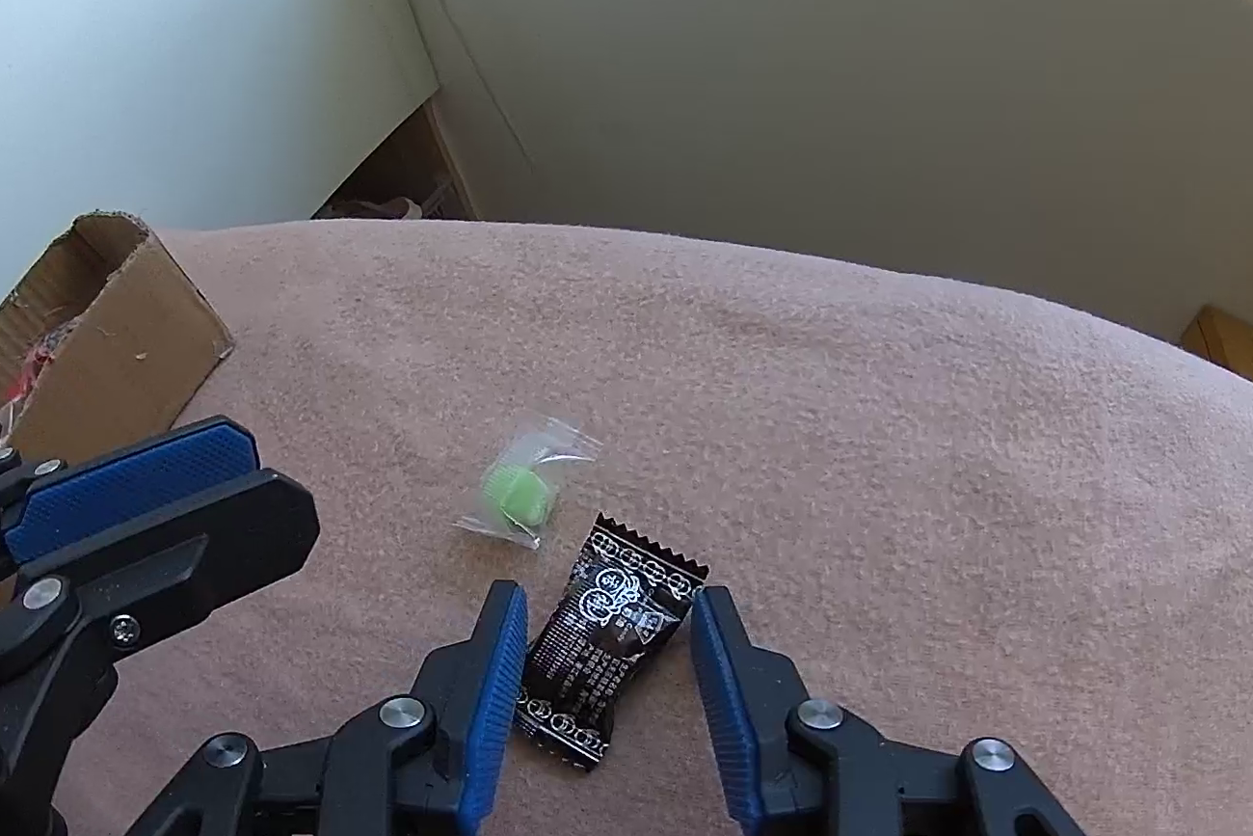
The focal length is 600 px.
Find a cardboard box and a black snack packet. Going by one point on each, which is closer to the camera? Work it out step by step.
Cardboard box: at (146, 339), depth ≈ 16.8 cm
Black snack packet: at (627, 597), depth ≈ 12.2 cm
Depths: 12.2 < 16.8
Closer to the camera: black snack packet
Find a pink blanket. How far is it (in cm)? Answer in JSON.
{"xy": [1013, 518], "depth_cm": 11.9}
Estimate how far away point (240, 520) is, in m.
0.081
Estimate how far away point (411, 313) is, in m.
0.192
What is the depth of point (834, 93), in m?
0.440
